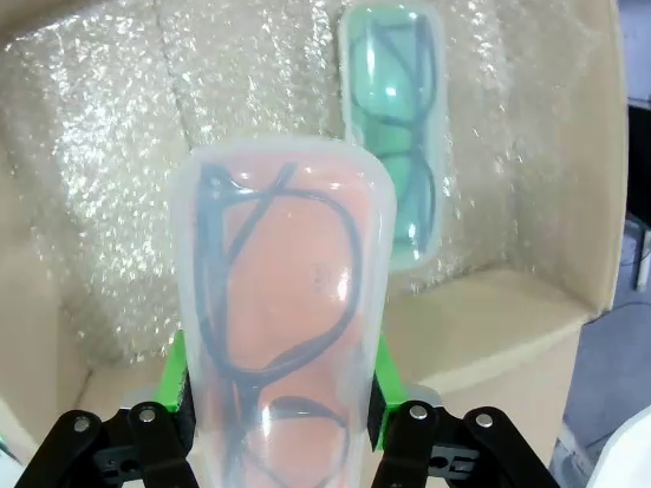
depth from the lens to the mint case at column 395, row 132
9.4 in
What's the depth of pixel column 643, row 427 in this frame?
20.9 in
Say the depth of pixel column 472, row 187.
11.0 in
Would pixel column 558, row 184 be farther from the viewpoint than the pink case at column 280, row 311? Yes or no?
Yes
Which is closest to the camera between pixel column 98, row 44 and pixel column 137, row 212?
Pixel column 98, row 44
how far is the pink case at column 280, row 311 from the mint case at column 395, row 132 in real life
6.2 in
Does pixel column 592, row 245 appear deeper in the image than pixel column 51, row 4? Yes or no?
Yes
